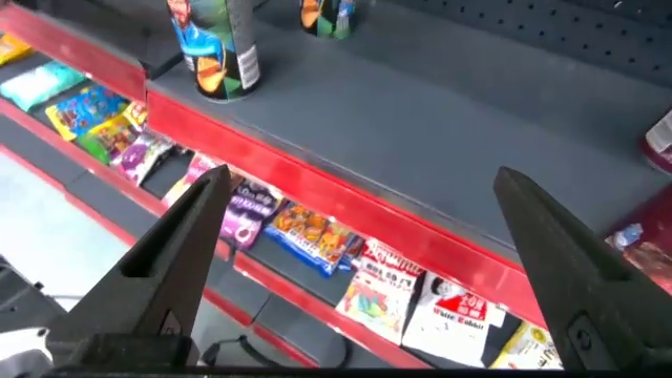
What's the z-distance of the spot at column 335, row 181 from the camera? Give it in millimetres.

276

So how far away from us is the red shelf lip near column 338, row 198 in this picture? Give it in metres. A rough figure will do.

0.28

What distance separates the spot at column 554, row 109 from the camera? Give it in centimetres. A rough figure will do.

34

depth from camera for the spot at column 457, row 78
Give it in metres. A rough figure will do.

0.36

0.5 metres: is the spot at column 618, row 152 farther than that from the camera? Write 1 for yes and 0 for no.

0

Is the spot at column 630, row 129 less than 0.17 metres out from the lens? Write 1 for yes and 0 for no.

0

